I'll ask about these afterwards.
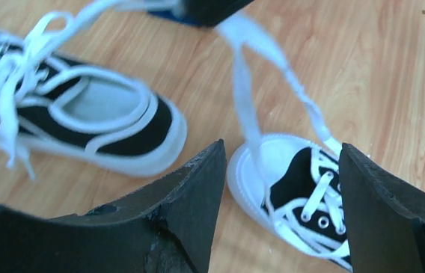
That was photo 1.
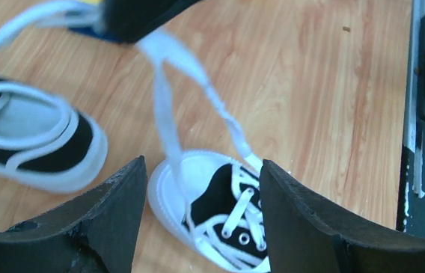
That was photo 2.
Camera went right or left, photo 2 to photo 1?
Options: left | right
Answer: left
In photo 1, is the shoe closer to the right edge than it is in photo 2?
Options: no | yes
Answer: yes
